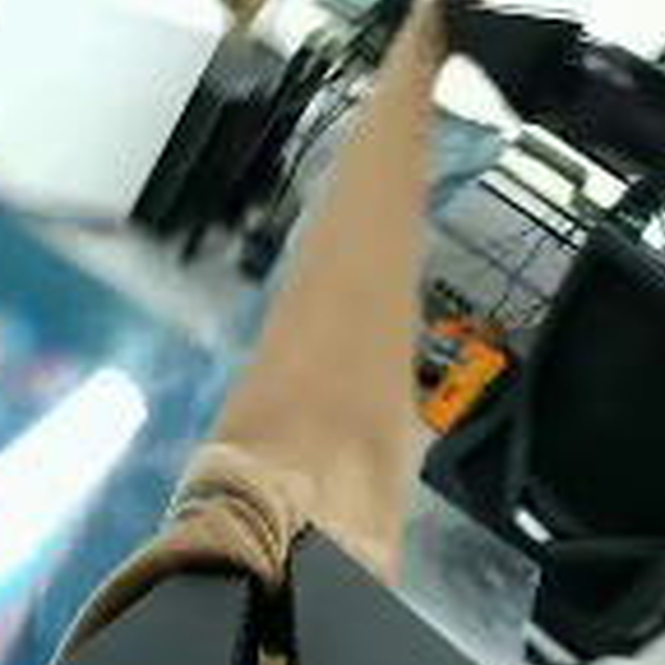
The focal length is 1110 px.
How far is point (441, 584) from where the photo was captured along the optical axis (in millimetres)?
1202

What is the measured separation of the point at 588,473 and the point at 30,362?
1055 millimetres

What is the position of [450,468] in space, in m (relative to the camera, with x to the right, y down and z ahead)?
(0.203, 0.236, 1.928)

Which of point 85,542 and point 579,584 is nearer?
point 85,542

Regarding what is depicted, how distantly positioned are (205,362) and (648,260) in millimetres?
750

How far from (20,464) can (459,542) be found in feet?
1.796

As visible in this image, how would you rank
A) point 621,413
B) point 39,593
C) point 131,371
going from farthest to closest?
point 621,413, point 131,371, point 39,593

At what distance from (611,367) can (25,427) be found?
105.2 cm

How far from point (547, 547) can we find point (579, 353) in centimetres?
32.0

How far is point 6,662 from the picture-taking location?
80.1 cm

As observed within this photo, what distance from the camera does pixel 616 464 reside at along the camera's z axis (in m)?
1.797

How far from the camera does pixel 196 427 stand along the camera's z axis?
3.803 feet

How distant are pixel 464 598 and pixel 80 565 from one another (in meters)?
0.468

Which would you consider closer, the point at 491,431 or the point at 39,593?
the point at 39,593

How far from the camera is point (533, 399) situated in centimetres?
185.6

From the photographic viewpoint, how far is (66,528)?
0.941 m

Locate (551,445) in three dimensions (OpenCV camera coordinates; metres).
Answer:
(0.363, 0.188, 1.858)

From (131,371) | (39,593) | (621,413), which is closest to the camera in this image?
(39,593)

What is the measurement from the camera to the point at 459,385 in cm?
278.7

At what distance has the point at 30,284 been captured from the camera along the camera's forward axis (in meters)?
1.187

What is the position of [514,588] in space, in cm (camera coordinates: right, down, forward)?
(21.0, 29.6, 128.1)

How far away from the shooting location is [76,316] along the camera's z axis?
46.70 inches

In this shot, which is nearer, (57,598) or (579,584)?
(57,598)
